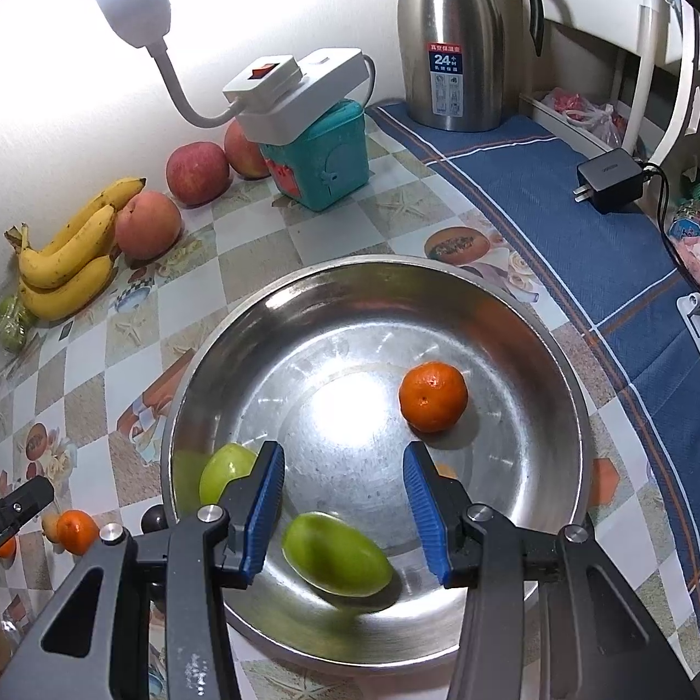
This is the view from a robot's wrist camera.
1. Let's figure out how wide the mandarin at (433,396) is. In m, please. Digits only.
0.036
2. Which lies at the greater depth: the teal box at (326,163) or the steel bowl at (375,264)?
teal box
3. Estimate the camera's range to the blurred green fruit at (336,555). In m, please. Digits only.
0.128
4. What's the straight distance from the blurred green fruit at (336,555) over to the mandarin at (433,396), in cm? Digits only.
8.7
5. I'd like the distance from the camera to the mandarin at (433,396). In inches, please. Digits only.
6.3
